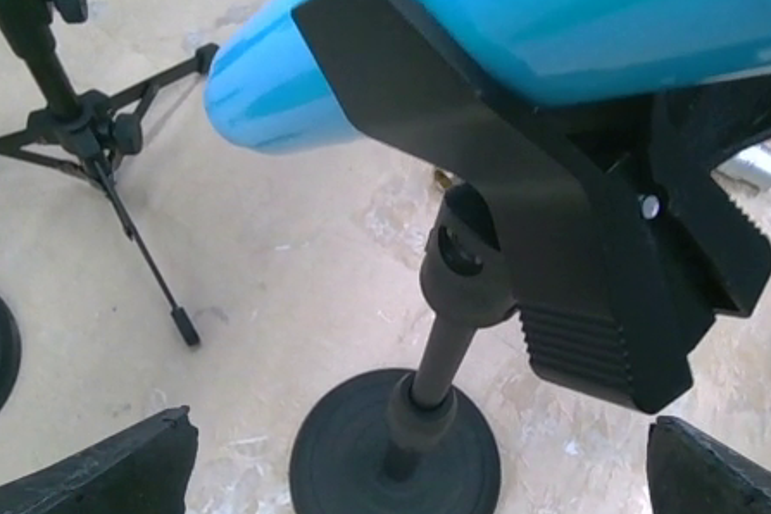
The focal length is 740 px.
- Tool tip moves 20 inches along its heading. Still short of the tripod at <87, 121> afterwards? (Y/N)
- N.
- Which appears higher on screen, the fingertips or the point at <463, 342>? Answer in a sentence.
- The point at <463, 342> is higher in the image.
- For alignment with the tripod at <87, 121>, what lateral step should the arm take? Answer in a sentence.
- Seen from the wrist camera, the tripod at <87, 121> is offset from the fingertips by 179 millimeters to the left.
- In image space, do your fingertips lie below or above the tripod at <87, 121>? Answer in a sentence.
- In the image, the fingertips are below the tripod at <87, 121>.
